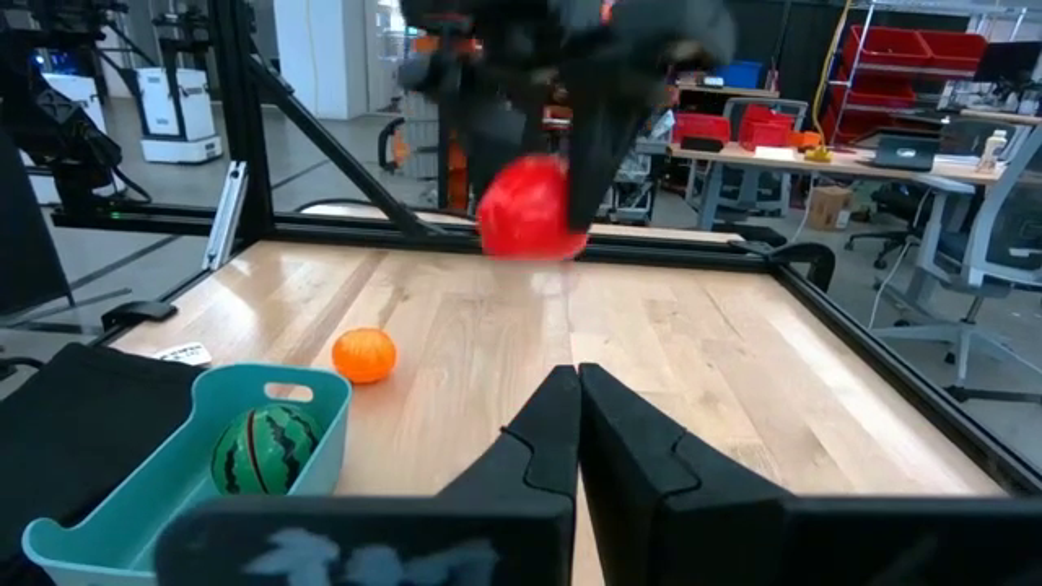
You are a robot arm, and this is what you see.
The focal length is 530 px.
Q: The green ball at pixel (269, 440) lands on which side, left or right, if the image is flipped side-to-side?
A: right
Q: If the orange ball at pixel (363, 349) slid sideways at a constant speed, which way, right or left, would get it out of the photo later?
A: right
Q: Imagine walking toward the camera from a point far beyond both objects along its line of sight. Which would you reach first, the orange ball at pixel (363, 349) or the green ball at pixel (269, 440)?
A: the orange ball
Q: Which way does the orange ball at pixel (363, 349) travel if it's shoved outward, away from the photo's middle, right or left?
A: left
